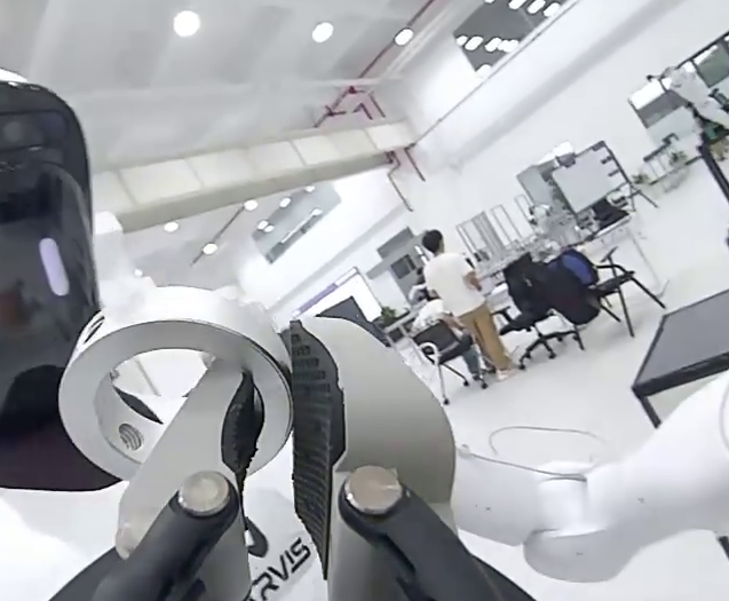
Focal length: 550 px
**Question:** Is the surface at (695, 230) more distant from the camera than 38 feet? Write 1 for yes and 0 for no.
**Answer:** 0

**Question:** Could you estimate how far the surface at (472, 34) is from the camera? I need it in feet. Answer in a sentence.
**Answer:** The camera sees the surface at (472, 34) at a depth of 24.3 feet.

**Question:** which is nearer, the surface at (21, 314) or the surface at (133, 153)
Answer in a sentence.
**Answer:** In the comparison between the surface at (21, 314) and the surface at (133, 153), the closer to the camera is the surface at (21, 314).

**Question:** From where the camera stands, is the surface at (280, 8) or the surface at (29, 151) closer? Answer in a sentence.
**Answer:** Checking the surface at (280, 8) against the surface at (29, 151), the one with less depth is the surface at (29, 151).

**Question:** How distant is the surface at (695, 230) from the surface at (472, 34)? I need it in feet. Answer in a sentence.
**Answer:** Taking depth into account, the surface at (472, 34) and the surface at (695, 230) are 12.6 feet apart.

